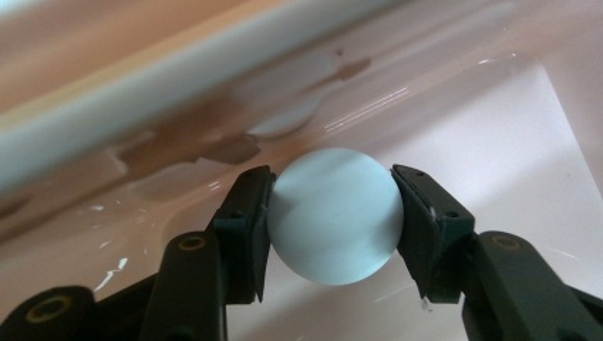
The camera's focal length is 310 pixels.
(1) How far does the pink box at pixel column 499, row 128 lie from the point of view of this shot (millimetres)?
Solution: 149
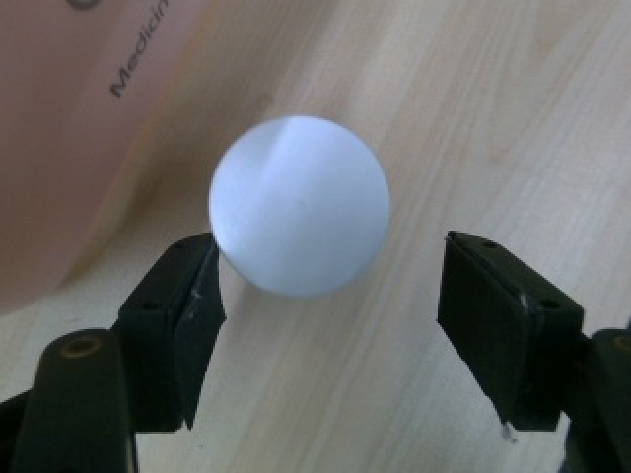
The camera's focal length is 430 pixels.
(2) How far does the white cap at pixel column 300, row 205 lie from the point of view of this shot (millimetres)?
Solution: 83
